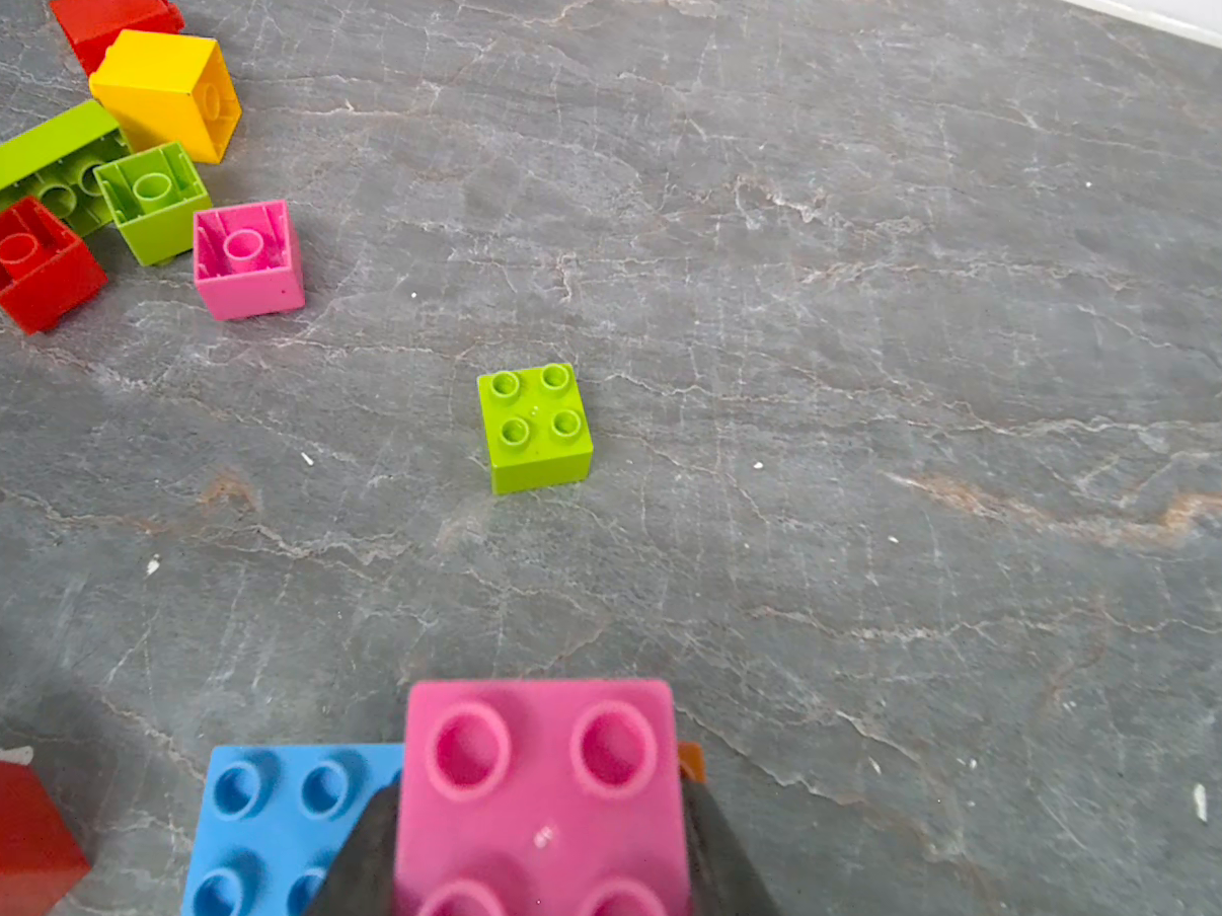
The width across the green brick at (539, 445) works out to 31mm.
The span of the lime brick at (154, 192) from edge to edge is 34mm.
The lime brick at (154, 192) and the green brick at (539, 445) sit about 172mm from each other.
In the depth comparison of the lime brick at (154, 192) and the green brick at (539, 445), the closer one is the green brick.
